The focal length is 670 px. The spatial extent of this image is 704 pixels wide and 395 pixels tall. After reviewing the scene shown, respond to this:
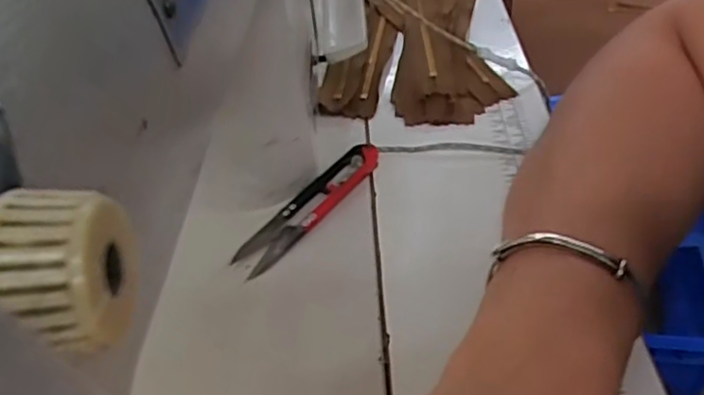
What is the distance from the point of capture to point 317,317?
318 mm

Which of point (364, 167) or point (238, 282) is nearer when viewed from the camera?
point (238, 282)

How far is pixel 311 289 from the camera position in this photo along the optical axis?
0.329 meters

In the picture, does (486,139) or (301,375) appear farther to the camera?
(486,139)

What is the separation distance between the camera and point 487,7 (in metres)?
0.509

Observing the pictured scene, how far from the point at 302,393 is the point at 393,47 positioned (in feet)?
0.852

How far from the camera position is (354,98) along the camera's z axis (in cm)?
43.5

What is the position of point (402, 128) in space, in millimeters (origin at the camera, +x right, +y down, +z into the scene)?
(31, -41, 406)

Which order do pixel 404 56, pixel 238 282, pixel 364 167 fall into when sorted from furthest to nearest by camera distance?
pixel 404 56 → pixel 364 167 → pixel 238 282

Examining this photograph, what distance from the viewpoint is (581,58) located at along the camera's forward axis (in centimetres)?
71.5

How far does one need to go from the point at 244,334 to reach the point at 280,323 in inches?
0.69

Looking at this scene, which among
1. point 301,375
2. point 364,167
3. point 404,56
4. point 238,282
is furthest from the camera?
point 404,56

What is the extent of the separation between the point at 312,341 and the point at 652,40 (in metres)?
0.215

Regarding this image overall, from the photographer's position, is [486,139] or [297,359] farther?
[486,139]

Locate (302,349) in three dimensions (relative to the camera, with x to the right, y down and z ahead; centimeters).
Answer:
(-2.3, 6.9, 30.6)

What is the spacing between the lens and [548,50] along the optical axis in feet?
2.318

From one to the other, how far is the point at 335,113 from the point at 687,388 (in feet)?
2.019

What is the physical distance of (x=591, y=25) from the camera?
0.663 metres

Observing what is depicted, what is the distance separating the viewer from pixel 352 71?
1.465ft

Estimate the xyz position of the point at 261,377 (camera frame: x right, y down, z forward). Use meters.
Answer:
(-0.039, 0.079, 0.294)

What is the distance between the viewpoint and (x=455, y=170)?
1.253 ft

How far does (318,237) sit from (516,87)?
0.559ft

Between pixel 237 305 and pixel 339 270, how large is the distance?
0.172ft
